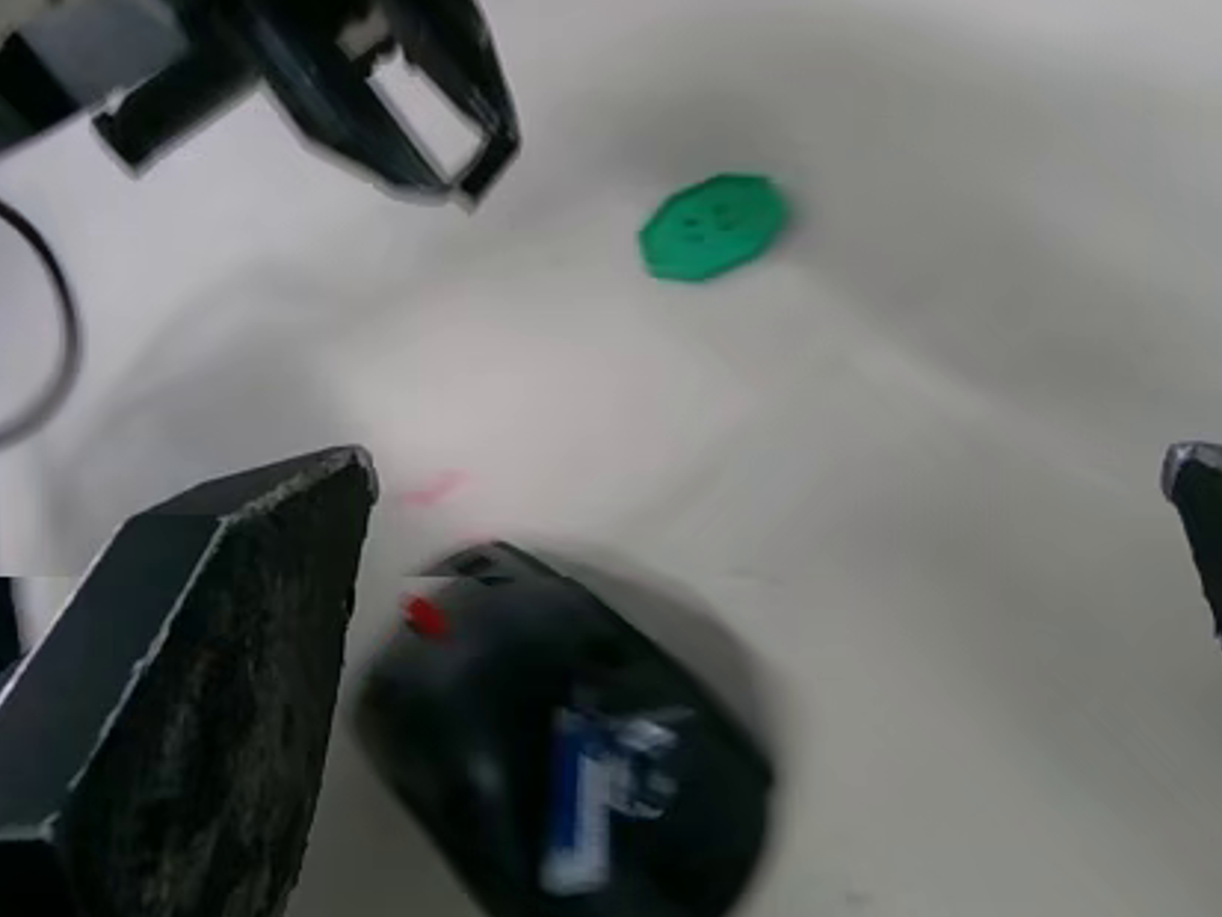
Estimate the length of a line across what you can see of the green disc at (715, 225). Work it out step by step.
Physical size ≈ 4.7 cm
Edges: (642, 262), (782, 192)
Size in pixels = √((782 − 642)² + (262 − 192)²) = 157 px
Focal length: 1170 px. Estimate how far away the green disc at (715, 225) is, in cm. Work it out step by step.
Depth = focal length × physical size ÷ size in pixels = 1170 × 4.7 ÷ 157 = 35.0 cm
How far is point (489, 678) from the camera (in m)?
0.233
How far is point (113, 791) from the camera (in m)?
0.058
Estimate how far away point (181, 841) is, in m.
0.064
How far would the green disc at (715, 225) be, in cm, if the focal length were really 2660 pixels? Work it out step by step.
Depth = focal length × physical size ÷ size in pixels = 2660 × 4.7 ÷ 157 = 79.6 cm
